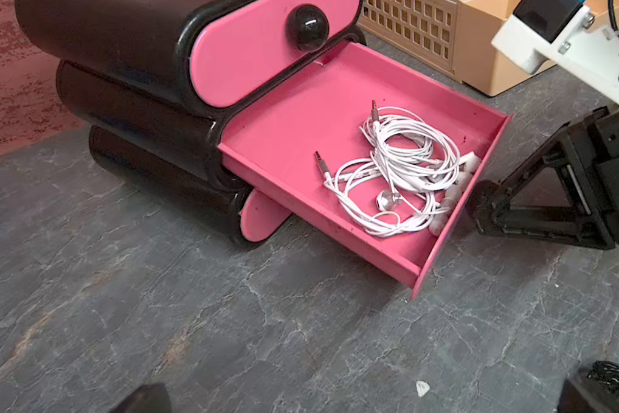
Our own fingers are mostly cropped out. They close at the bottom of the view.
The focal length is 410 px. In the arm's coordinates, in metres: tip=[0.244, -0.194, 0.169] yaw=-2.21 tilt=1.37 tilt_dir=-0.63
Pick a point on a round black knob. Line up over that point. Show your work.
Round black knob: pixel (306, 26)
Where the gripper would land: below the picture
Offset right in the picture ~ -0.040 m
Offset up in the picture ~ 0.231 m
Picture right, in the arm's axes = (cos(yaw), sin(yaw)) = (cos(-2.21), sin(-2.21)) = (-0.597, -0.803)
Picture up, in the arm's axes = (-sin(yaw), cos(yaw)) = (0.803, -0.597)
Move = offset right * picture right + offset up * picture up = -0.040 * (-0.597, -0.803) + 0.231 * (0.803, -0.597) = (0.209, -0.106) m
Goal = tip + move = (0.244, -0.194) + (0.209, -0.106) = (0.453, -0.300) m
Length of the move = sqrt(0.209**2 + (-0.106)**2) = 0.234 m
Lined up before moving (within 0.02 m)? 0.234 >= 0.02, so no
